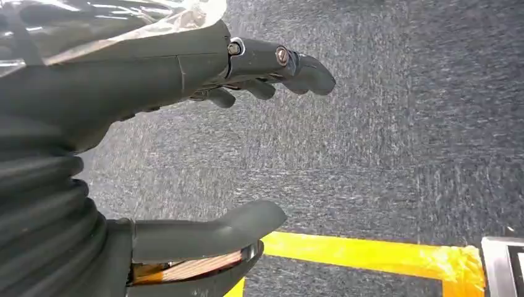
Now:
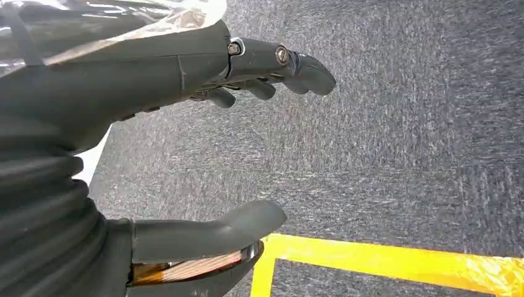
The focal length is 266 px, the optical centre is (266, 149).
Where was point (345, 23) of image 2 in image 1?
[320, 28]
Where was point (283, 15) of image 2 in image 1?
[263, 17]
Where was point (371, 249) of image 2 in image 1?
[337, 242]
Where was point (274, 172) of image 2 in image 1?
[249, 170]
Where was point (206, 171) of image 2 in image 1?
[184, 168]
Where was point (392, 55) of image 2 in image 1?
[362, 61]
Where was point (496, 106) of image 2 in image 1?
[449, 111]
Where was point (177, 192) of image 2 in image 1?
[154, 189]
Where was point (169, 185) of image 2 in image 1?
[147, 182]
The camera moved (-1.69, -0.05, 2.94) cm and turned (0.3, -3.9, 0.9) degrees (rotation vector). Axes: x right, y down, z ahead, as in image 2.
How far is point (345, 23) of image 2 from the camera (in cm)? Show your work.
In image 1: (320, 28)
Lens distortion: small
Without the rotation = (320, 28) rotated by (-0.3, 3.9, -0.9) degrees = (337, 27)
Disparity in x = 337 − 345 = -8 px, too small to triangulate
Estimated depth ≈ 81.0 cm
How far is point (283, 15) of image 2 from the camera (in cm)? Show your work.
In image 1: (263, 17)
Lens distortion: small
Without the rotation = (263, 17) rotated by (-0.3, 3.9, -0.9) degrees = (279, 18)
Disparity in x = 279 − 283 = -4 px, too small to triangulate
Estimated depth ≈ 98.0 cm
